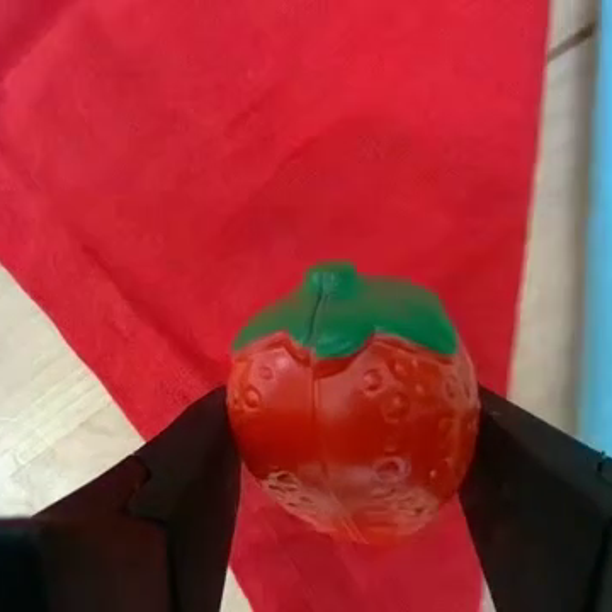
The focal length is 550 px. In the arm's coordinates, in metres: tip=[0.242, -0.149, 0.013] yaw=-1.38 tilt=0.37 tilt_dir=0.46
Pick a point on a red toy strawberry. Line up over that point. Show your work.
Red toy strawberry: at (352, 424)
Spot straight below the gripper: (331, 408)
Gap right in the picture ≈ 0.004 m
Gap up in the picture ≈ 0.003 m
Picture right, in the arm's axes = (cos(yaw), sin(yaw)) = (cos(-1.38), sin(-1.38)) = (0.190, -0.982)
Picture up, in the arm's axes = (-sin(yaw), cos(yaw)) = (0.982, 0.190)
Move = gap right · picture right + gap up · picture up = 0.004 · (0.190, -0.982) + 0.003 · (0.982, 0.190) = (0.004, -0.003) m
Goal = tip + move = (0.242, -0.149) + (0.004, -0.003) = (0.246, -0.152) m
Length of the move = √(0.004² + (-0.003)²) = 0.005 m
Lined up before the move (within 0.02 m)? 0.005 < 0.02, so yes
